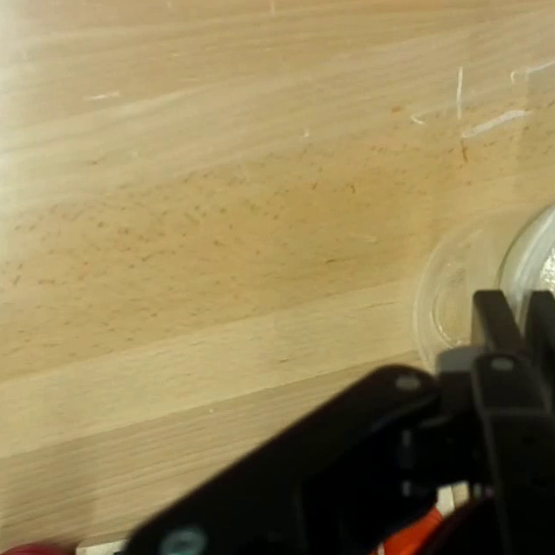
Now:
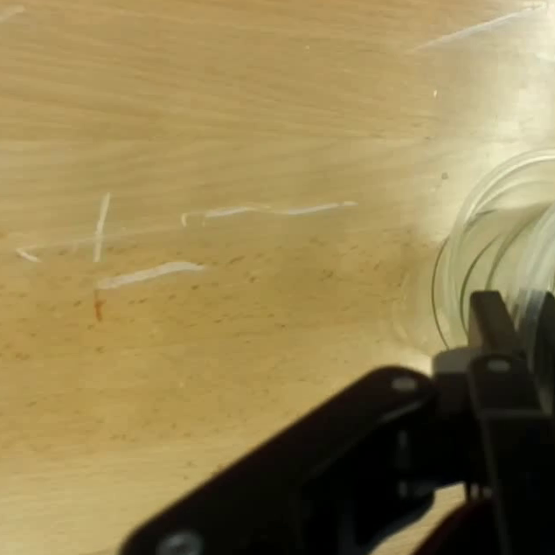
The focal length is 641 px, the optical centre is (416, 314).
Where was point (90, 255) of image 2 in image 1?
[455, 114]
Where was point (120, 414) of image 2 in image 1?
[487, 229]
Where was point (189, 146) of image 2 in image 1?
[510, 21]
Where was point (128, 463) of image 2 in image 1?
[496, 266]
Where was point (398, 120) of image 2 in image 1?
out of view
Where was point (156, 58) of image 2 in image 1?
out of view
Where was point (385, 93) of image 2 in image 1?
out of view
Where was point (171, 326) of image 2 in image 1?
[514, 160]
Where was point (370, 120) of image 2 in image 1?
out of view
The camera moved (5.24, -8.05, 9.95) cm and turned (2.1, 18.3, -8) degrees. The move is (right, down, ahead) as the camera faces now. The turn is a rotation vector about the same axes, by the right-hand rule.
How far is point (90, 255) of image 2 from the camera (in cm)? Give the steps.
Match in image 1: (455, 114)
Lens distortion: small
With the camera's turn undone = (455, 114) rotated by (-2.1, -18.3, 8) degrees = (275, 128)
Disparity in x = 275 - 90 = 185 px
Pixels from centre = 275 - 416 = -141 px
Depth = (focal length × move right - pixels from centre × move ahead) / disparity = (641 × 5.24 - (-141) × 9.95) / 185 = (3358.84 - (-1402.95)) / 185 = 4761.79 / 185 = 25.7 cm
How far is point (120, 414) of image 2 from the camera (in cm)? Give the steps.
Match in image 1: (487, 229)
Lens distortion: small
With the camera's turn undone = (487, 229) rotated by (-2.1, -18.3, 8) degrees = (291, 248)
Disparity in x = 291 - 120 = 171 px
Pixels from centre = 291 - 416 = -125 px
Depth = (focal length × move right - pixels from centre × move ahead) / disparity = (641 × 5.24 - (-125) × 9.95) / 171 = (3358.84 - (-1243.75)) / 171 = 4602.59 / 171 = 26.9 cm
